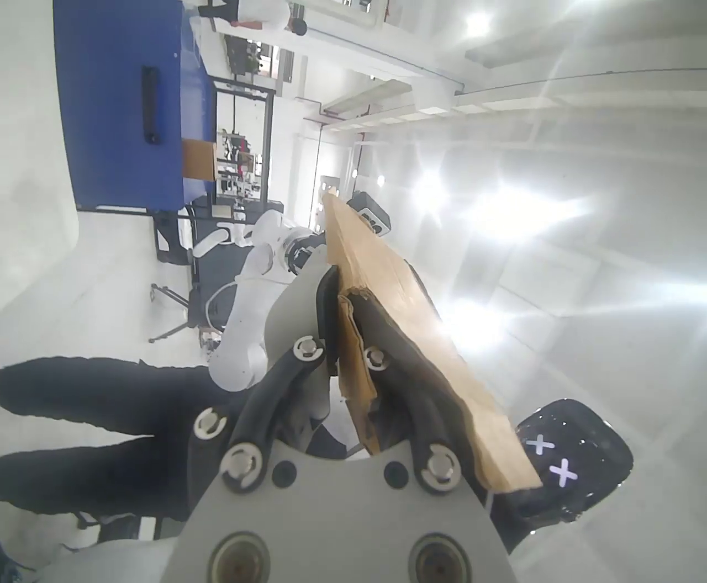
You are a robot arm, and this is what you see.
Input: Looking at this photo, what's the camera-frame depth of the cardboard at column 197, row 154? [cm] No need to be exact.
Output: ~58 cm
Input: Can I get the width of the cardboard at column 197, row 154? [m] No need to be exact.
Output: ~0.07 m
